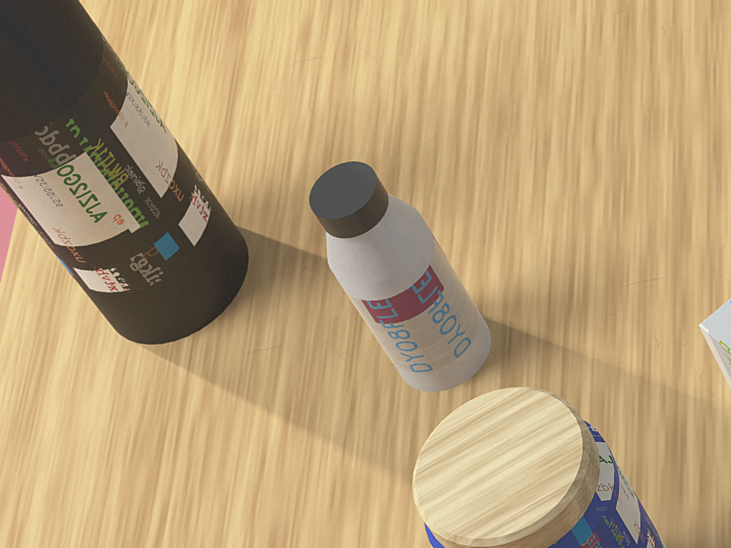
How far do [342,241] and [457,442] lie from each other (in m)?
0.154

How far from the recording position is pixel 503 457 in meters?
0.852

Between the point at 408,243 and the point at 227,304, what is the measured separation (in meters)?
0.165

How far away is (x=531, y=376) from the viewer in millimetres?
1039

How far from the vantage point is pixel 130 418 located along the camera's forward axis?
3.669 ft

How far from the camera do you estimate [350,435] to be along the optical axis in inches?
41.69

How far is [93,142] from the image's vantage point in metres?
1.046

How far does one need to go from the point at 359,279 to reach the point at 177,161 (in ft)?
0.452

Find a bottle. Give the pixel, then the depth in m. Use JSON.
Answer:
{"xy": [399, 280], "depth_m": 0.999}

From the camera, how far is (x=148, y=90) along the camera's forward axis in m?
1.257

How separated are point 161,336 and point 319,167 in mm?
115

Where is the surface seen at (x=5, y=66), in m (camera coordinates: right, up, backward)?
(-0.149, 0.086, -1.004)

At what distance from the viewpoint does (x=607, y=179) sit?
1.092 metres

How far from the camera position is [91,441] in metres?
1.119

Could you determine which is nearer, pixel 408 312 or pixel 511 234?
pixel 408 312

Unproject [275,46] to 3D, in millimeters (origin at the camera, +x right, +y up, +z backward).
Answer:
(-46, 116, -1239)

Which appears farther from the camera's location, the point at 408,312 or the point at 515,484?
the point at 408,312

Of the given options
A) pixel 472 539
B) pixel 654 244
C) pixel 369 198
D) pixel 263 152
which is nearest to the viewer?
pixel 472 539
